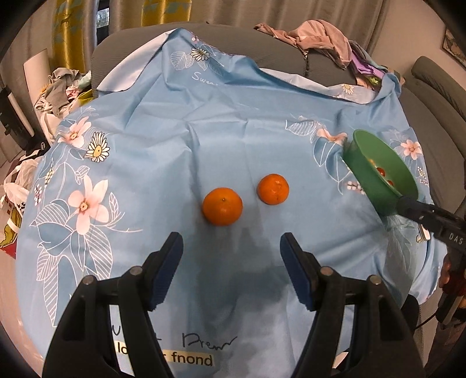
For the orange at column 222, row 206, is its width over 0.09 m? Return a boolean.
false

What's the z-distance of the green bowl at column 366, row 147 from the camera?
33.9 cm

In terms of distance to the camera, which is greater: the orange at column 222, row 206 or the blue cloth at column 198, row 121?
the blue cloth

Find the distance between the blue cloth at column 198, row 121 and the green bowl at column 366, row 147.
38.9 cm

